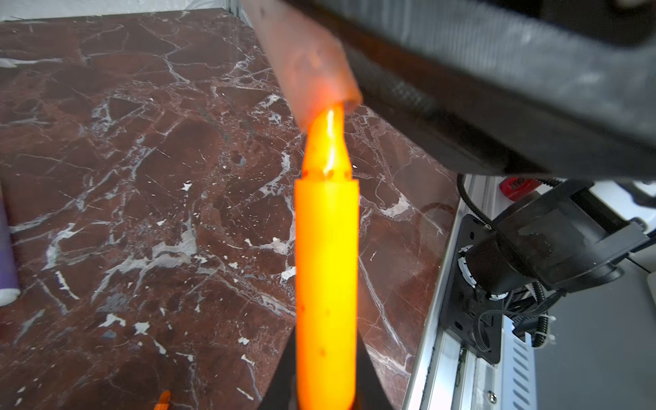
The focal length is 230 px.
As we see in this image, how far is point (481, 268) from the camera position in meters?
0.283

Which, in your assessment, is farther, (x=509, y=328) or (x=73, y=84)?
(x=73, y=84)

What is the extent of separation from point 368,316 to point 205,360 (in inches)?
6.14

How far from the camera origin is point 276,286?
0.238 metres

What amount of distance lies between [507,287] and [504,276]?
0.019 meters

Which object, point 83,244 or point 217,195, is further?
point 217,195

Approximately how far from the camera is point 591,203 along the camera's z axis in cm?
20.1

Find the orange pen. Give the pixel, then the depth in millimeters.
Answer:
(326,265), 50 millimeters

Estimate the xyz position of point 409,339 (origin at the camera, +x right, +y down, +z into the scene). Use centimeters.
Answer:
(8.8, 13.5, 24.7)

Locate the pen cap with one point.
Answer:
(312,71)

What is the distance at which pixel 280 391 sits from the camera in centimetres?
5.7

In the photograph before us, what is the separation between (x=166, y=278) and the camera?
0.702 ft

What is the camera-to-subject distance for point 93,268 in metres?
0.202

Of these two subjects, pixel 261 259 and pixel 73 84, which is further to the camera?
pixel 73 84

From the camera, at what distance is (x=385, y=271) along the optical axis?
11.29 inches

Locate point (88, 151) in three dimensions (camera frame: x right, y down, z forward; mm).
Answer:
(-273, -56, 263)

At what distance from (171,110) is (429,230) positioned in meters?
0.420

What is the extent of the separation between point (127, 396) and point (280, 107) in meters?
0.392

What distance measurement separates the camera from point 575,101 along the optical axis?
35 mm
